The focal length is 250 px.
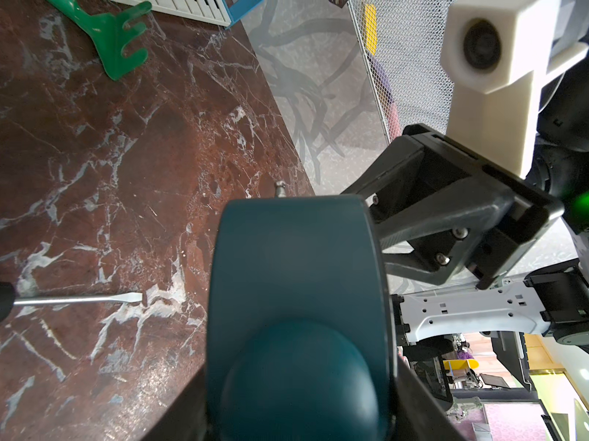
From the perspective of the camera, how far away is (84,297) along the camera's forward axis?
0.573ft

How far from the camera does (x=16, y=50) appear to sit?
18.0 cm

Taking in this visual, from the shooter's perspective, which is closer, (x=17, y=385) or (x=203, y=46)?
(x=17, y=385)

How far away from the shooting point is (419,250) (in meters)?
0.155

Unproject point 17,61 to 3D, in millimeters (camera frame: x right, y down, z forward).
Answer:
(-193, -104, 179)

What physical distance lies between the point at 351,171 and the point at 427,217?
57.4 cm

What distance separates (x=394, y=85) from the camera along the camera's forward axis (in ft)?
1.804

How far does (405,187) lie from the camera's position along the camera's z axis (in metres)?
0.162

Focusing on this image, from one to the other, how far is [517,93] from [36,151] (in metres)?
0.286

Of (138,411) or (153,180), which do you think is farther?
(153,180)

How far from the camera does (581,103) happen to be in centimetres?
13.5

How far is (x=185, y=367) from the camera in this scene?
22.8 centimetres

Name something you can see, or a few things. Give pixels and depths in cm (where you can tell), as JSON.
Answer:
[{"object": "black-and-yellow screwdriver", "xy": [77, 300], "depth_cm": 17.0}, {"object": "alarm", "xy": [296, 267]}]

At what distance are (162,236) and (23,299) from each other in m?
0.100

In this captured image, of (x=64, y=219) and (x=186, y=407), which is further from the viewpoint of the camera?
(x=64, y=219)

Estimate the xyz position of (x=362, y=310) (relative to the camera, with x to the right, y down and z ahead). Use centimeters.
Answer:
(1.9, 2.4, 7.0)

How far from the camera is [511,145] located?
12.5 centimetres

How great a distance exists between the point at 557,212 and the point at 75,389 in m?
0.288
